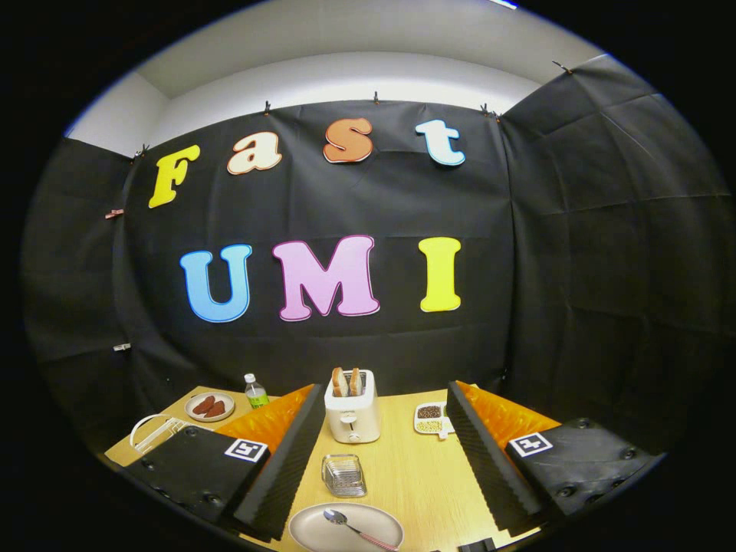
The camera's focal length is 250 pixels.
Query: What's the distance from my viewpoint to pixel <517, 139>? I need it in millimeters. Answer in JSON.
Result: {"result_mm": 860}
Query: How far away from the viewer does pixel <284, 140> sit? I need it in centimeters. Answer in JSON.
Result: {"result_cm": 84.5}
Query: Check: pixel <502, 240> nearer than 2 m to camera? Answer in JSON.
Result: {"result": true}
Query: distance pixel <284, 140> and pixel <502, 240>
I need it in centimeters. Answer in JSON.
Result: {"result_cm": 101.5}
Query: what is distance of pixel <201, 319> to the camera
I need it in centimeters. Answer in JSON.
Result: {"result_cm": 82.0}
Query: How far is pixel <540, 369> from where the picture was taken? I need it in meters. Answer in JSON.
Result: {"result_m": 0.769}
